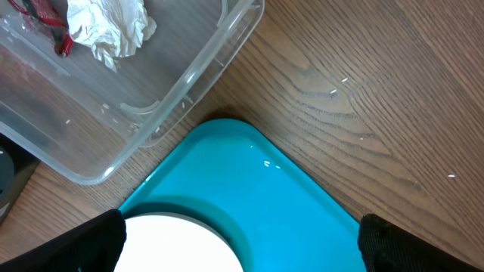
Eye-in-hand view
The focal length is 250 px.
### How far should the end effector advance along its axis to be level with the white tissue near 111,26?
135mm

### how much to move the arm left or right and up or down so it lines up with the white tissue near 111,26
101mm left, 66mm up

